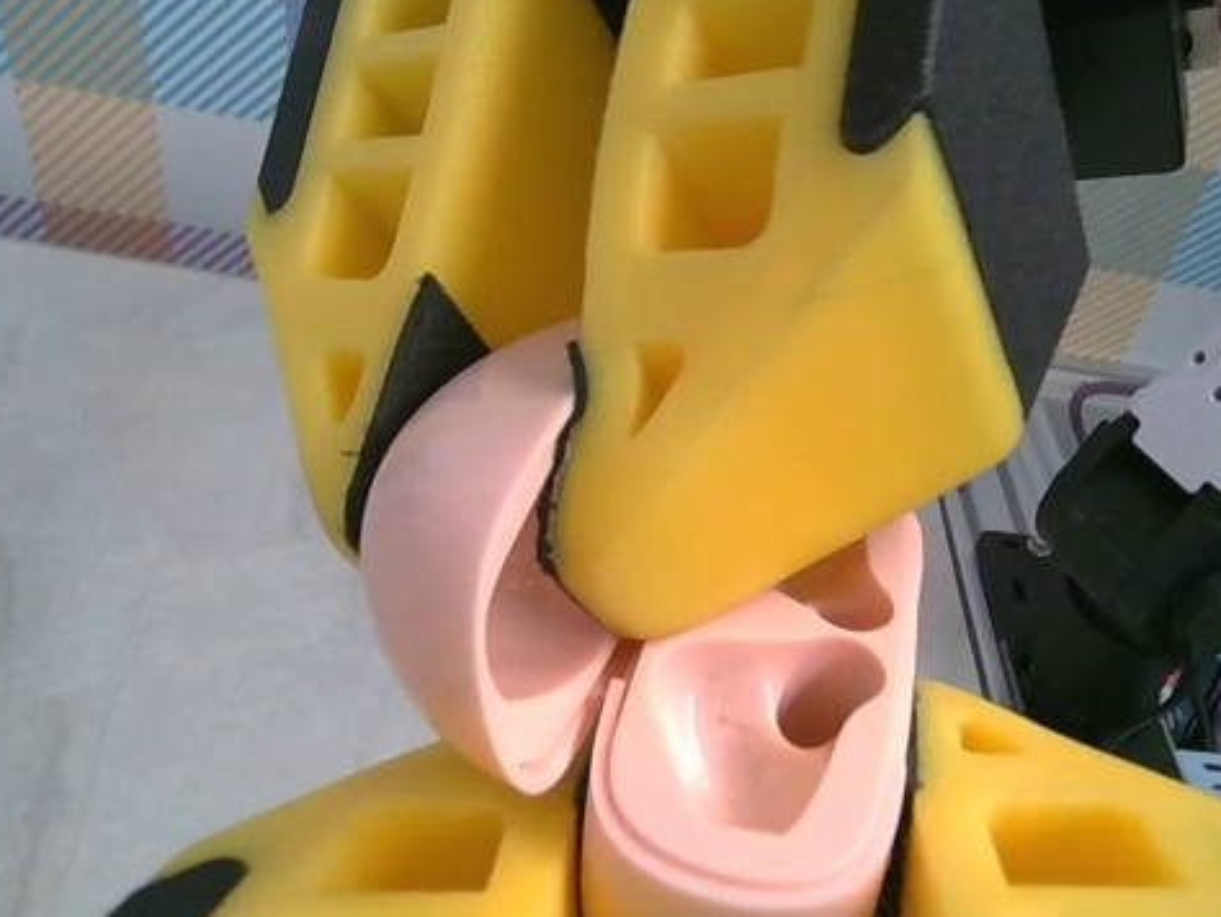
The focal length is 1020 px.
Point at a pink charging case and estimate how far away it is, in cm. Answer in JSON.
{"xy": [745, 766], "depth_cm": 6.9}
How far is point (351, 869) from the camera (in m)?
0.062
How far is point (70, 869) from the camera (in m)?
0.346
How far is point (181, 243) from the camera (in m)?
0.716
